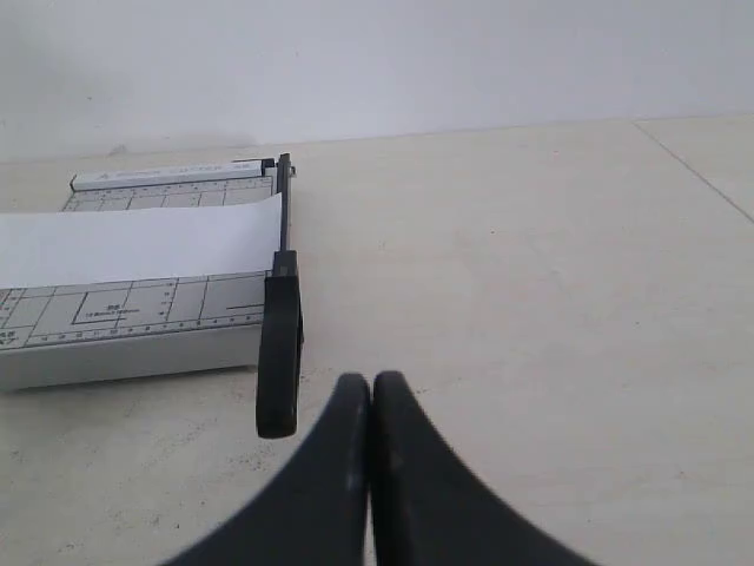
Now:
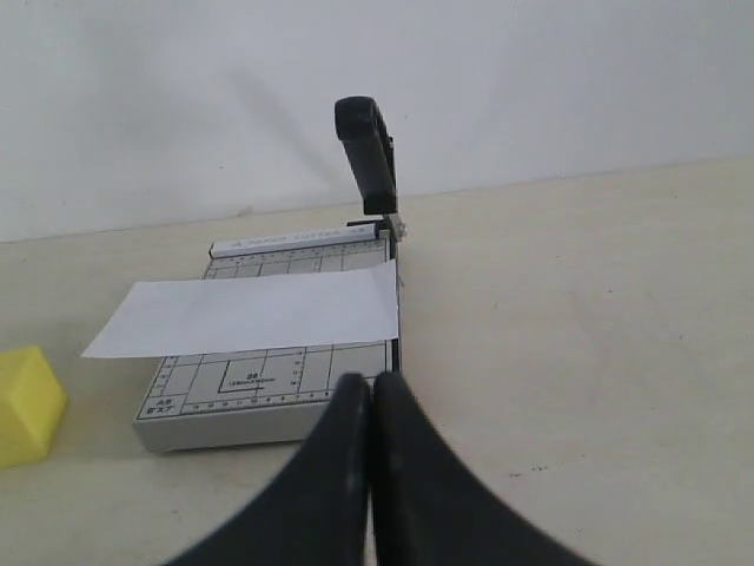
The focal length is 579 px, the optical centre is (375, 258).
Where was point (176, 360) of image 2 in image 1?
[23, 292]
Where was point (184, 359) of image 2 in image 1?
[33, 290]
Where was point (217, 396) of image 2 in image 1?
[70, 328]
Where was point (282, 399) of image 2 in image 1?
[146, 329]
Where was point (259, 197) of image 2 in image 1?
[135, 134]
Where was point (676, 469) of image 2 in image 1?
[547, 389]
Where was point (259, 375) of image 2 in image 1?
[122, 306]
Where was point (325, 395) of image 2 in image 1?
[197, 324]
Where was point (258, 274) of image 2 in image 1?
[127, 207]
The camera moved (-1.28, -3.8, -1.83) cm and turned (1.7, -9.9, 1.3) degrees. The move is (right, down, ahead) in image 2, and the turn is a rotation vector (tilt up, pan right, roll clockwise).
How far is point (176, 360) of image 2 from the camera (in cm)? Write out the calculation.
Same point in image 1: (23, 292)
Lens distortion: small
With the camera's turn undone = (23, 292) rotated by (-1.7, 9.9, -1.3) degrees = (148, 312)
Disparity in y = 312 - 360 = -48 px
Pixels from centre = 312 - 258 = 54 px
Depth = (focal length * move down - pixels from centre * move ahead) / disparity = (579 * (-3.8) - 54 * (-1.83)) / (-48) = (-2200.2 - (-98.82)) / (-48) = -2101.38 / (-48) = 43.8 cm
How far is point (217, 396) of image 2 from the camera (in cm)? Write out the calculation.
Same point in image 1: (70, 328)
Lens distortion: small
With the camera's turn undone = (70, 328) rotated by (-1.7, 9.9, -1.3) degrees = (189, 345)
Disparity in y = 345 - 396 = -51 px
Pixels from centre = 345 - 258 = 87 px
Depth = (focal length * move down - pixels from centre * move ahead) / disparity = (579 * (-3.8) - 87 * (-1.83)) / (-51) = (-2200.2 - (-159.21)) / (-51) = -2040.99 / (-51) = 40.0 cm
